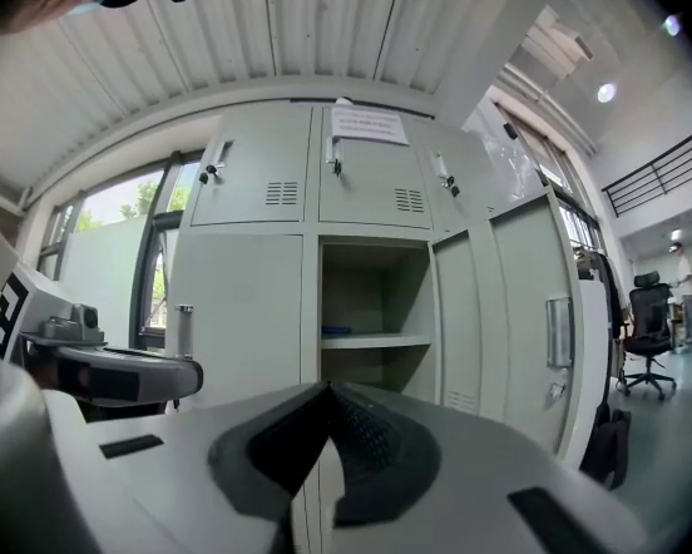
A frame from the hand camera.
Between the spot at pixel x=194, y=237 and the spot at pixel x=351, y=317, the more distant from the lens is the spot at pixel x=351, y=317.
Of the pair the spot at pixel x=354, y=153 and the spot at pixel x=223, y=312, the one farther out is the spot at pixel x=354, y=153.
Between the spot at pixel x=330, y=199 and the spot at pixel x=423, y=146, the nearer to the camera turns out to be the spot at pixel x=330, y=199.
Straight-line distance, the spot at pixel x=423, y=146 to the spot at pixel x=354, y=153: 222 millimetres.
The distance between the lens and the spot at pixel x=471, y=278 is 315 millimetres.
distance from the spot at pixel x=330, y=199 to the spot at pixel x=223, y=312 is roughly 312 millimetres
The distance separating the spot at pixel x=194, y=237 and the spot at pixel x=471, y=278 is roughly 548 millimetres.
